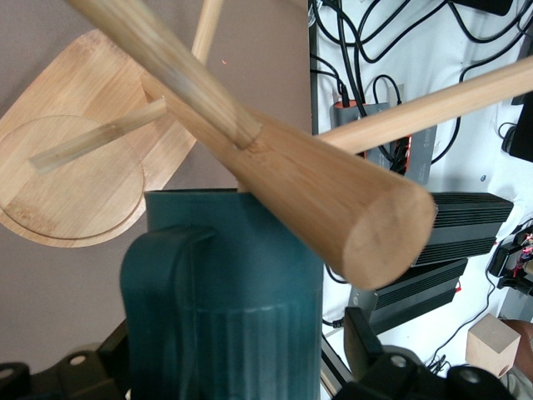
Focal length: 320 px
(1) Figure out the distance from the fingertips to the cup at pixel <225, 295>.
Solution: Approximately 7.6 centimeters.
(2) Tell me the distance from the viewpoint to the thick wooden peg at pixel <332, 201>.
Solution: Approximately 6.3 centimeters.
(3) Does the end effector have to travel left to line up with the thick wooden peg at pixel <332, 201>?
Solution: Nope.
(4) Where is the thick wooden peg at pixel <332, 201> vertically relative to where my hand is pointing, in the wrist camera image?
Solution: Up 7.1 centimeters.
